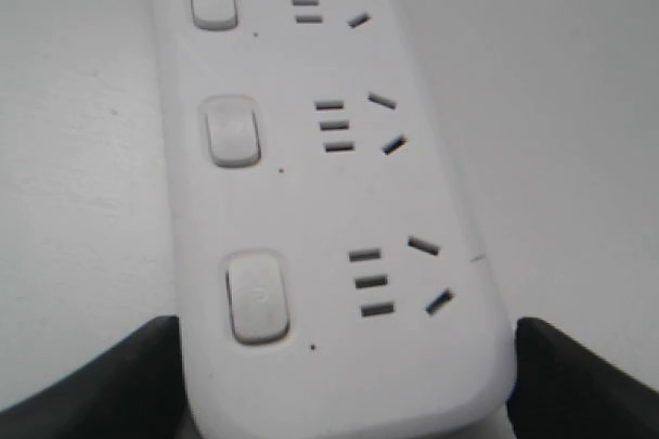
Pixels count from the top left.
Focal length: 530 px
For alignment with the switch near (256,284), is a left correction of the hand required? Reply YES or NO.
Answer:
YES
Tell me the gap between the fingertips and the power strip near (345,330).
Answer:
The gap is 1.6 cm.
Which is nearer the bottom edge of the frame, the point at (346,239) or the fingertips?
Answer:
The fingertips are closer to the bottom edge than the point at (346,239).
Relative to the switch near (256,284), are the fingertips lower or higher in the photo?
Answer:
The fingertips are lower in the photo.
